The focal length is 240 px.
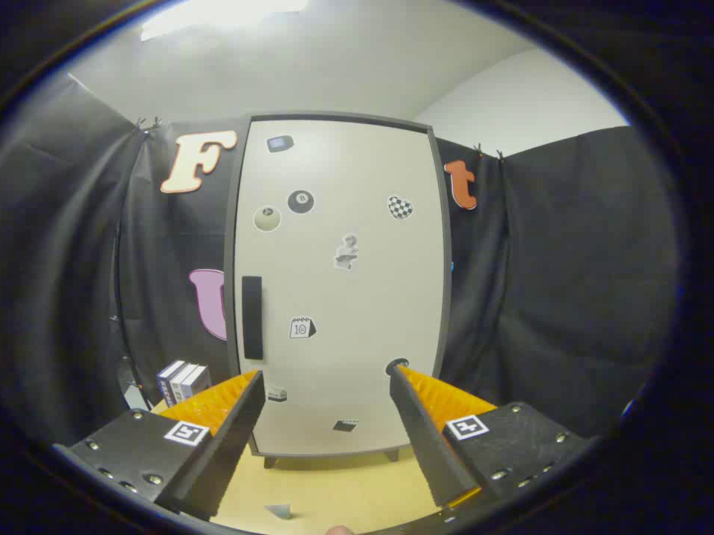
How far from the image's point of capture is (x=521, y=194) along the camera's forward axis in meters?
0.727

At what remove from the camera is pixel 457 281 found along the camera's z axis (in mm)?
911

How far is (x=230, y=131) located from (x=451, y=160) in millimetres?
923

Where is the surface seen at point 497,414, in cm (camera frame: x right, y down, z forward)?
(5.8, 6.4, 6.6)

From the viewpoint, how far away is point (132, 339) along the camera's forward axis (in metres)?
0.649

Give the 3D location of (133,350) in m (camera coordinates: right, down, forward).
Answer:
(-0.942, 0.403, 0.647)

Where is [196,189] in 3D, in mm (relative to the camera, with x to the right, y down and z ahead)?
(-589, -351, 728)

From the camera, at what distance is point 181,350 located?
2.293 feet

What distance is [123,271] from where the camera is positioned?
648 millimetres

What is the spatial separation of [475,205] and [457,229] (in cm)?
15.1

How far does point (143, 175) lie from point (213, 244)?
551 mm

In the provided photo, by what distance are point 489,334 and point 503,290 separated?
0.673 feet

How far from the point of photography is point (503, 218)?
2.725 ft

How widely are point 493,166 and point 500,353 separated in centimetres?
87.8

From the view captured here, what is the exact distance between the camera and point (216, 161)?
2.420 ft

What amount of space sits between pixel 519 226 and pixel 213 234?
3.660ft

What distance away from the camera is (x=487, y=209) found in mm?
879

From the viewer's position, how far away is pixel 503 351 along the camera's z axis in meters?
0.762
